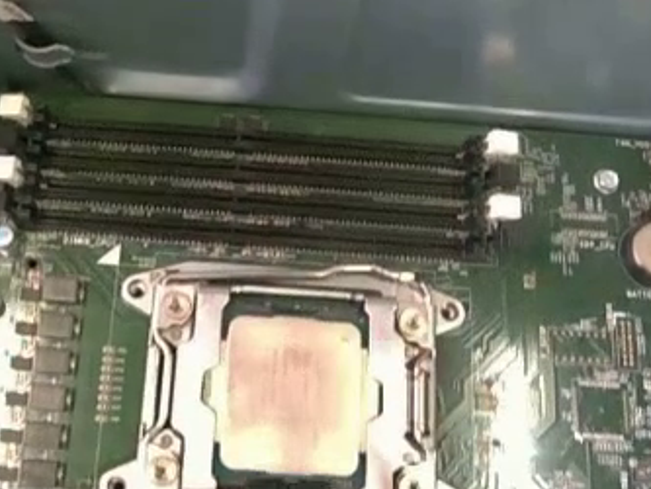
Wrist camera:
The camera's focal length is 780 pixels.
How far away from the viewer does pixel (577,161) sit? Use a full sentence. Pixel (577,161) lies at roughly 26.0 centimeters from the camera.
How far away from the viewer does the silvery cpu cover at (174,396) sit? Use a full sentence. The silvery cpu cover at (174,396) lies at roughly 21.6 centimeters from the camera.
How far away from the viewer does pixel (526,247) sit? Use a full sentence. Pixel (526,247) lies at roughly 25.0 centimeters from the camera.
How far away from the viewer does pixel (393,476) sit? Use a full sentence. Pixel (393,476) lies at roughly 21.9 centimeters from the camera.
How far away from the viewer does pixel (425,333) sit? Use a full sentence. Pixel (425,333) lies at roughly 23.2 centimeters from the camera.
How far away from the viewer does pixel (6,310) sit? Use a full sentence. Pixel (6,310) lies at roughly 22.0 centimeters from the camera.
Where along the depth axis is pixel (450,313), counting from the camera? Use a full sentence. Along the camera's viewing axis, pixel (450,313) is 24.1 centimeters out.
